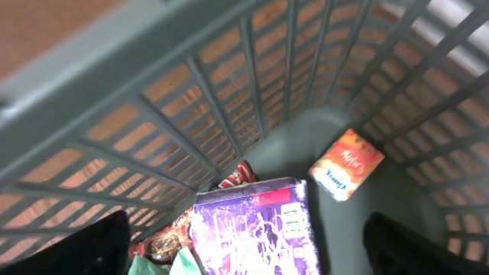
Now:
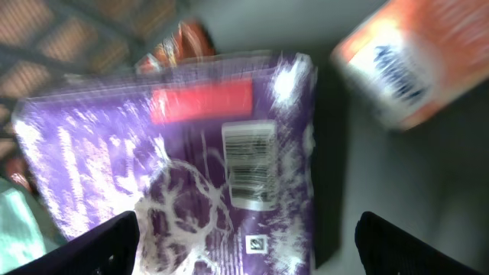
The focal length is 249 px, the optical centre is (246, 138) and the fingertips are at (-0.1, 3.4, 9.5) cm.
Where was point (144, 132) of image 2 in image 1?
[251, 211]
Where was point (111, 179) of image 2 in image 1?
[236, 234]
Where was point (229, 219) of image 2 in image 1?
[286, 244]
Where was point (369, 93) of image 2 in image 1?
[327, 187]
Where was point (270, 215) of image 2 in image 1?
[302, 238]
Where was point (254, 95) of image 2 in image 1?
[291, 193]
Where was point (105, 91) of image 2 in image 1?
[231, 197]
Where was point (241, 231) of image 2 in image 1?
[291, 247]
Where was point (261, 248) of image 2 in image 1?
[300, 254]
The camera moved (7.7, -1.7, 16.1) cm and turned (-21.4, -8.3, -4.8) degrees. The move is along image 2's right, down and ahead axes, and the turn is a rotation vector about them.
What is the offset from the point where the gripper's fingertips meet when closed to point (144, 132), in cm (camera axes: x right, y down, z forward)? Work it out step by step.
In image 1: (251, 211)
Lens distortion: small
Corrected for the turn = (251, 211) rotated by (21.4, 8.3, 4.8) degrees = (285, 118)
Disparity in x = 285 - 144 = 141 px
Pixels from centre = 285 - 246 = 39 px
Depth = (focal length * move right - pixels from centre * move ahead) / disparity = (249 * 7.7 - 39 * 16.1) / 141 = (1917.3 - 627.9) / 141 = 1289.4 / 141 = 9.1 cm
Right of the camera = (x - centre x) * depth / focal length = (144 - 246) * 9.1 / 249 = -3.7 cm
Down from the camera = (y - centre y) * depth / focal length = (132 - 138) * 9.1 / 249 = -0.2 cm
From the fingertips = (right, down, depth) - fingertips = (-3.7, -0.2, 9.1) - (-0.1, 3.4, 9.5) = (-3.6, -3.6, -0.4) cm
Would closing now pinch that exact spot? no
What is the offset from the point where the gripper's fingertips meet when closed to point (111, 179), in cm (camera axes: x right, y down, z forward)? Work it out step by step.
In image 1: (236, 234)
Lens distortion: small
Corrected for the turn = (236, 234) rotated by (21.4, 8.3, 4.8) degrees = (268, 137)
Disparity in x = 268 - 111 = 157 px
Pixels from centre = 268 - 246 = 22 px
Depth = (focal length * move right - pixels from centre * move ahead) / disparity = (249 * 7.7 - 22 * 16.1) / 157 = (1917.3 - 354.2) / 157 = 1563.1 / 157 = 10.0 cm
Right of the camera = (x - centre x) * depth / focal length = (111 - 246) * 10.0 / 249 = -5.4 cm
Down from the camera = (y - centre y) * depth / focal length = (179 - 138) * 10.0 / 249 = 1.6 cm
From the fingertips = (right, down, depth) - fingertips = (-5.4, 1.6, 10.0) - (-0.1, 3.4, 9.5) = (-5.3, -1.8, 0.5) cm
Would closing now pinch that exact spot? no
